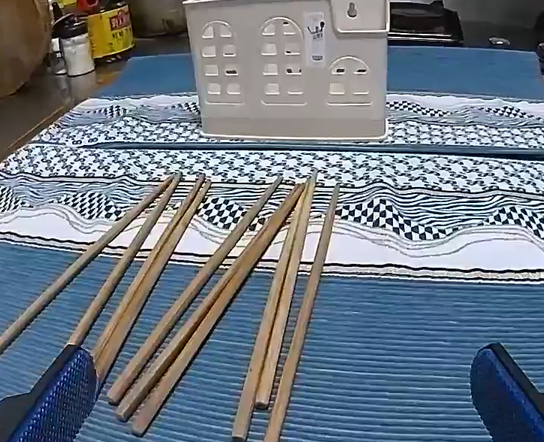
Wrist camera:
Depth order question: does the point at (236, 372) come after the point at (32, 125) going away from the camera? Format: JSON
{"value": false}
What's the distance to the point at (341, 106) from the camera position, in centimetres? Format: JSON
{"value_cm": 42.4}
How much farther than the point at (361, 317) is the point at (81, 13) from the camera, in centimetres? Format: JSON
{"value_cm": 59.4}
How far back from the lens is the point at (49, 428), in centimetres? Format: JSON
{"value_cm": 8.2}
